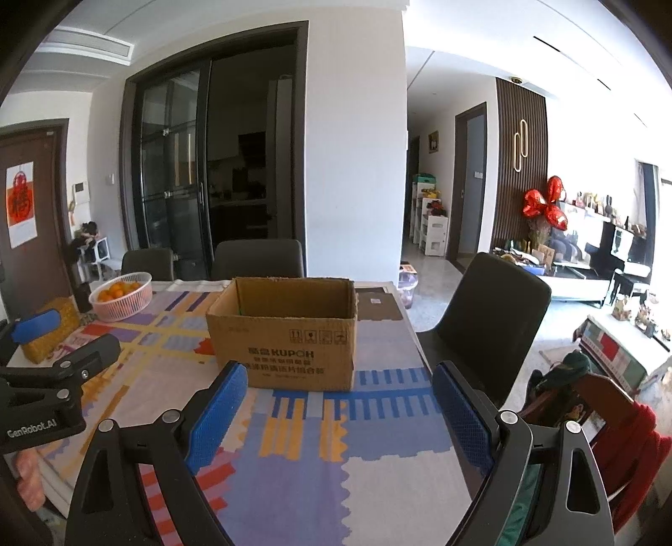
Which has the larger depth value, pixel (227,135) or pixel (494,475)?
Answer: pixel (227,135)
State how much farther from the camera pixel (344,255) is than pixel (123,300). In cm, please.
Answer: 102.9
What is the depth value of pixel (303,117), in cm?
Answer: 124.5
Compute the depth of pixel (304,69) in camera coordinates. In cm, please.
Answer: 111.0
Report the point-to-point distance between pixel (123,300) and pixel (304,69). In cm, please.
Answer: 149.9
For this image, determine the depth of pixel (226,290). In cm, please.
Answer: 43.7
